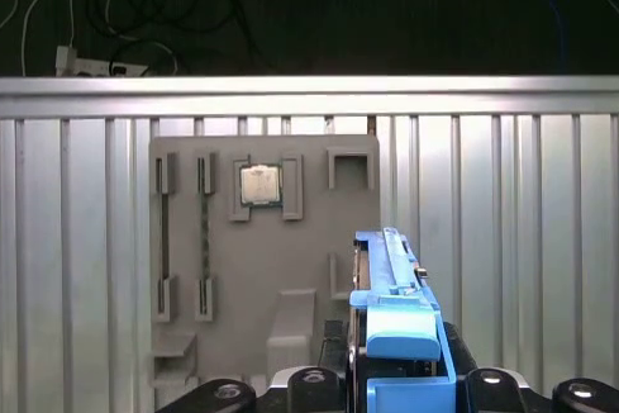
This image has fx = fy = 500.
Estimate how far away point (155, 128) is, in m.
0.45
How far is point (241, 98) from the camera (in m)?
0.46
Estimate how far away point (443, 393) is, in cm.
11.4
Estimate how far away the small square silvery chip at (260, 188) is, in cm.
44.9
